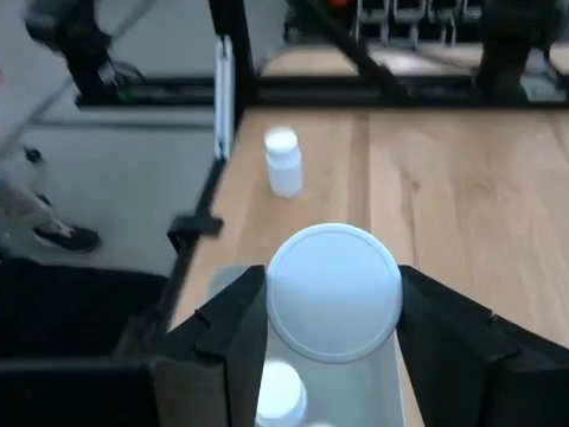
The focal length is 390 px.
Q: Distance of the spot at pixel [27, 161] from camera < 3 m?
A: Yes
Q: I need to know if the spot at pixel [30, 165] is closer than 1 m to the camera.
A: No
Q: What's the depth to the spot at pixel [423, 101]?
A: 0.53 m
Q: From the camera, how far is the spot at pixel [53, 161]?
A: 1.88 m
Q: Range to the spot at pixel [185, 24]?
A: 2.78 m
